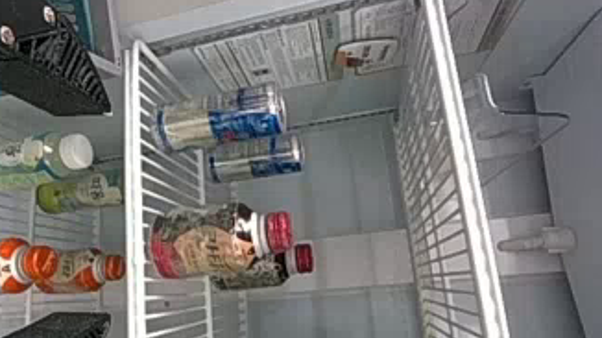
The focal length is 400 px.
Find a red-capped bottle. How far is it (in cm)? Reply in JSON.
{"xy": [274, 268], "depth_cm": 49.8}
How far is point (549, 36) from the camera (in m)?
0.471
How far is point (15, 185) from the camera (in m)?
0.488
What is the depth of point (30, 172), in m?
0.463
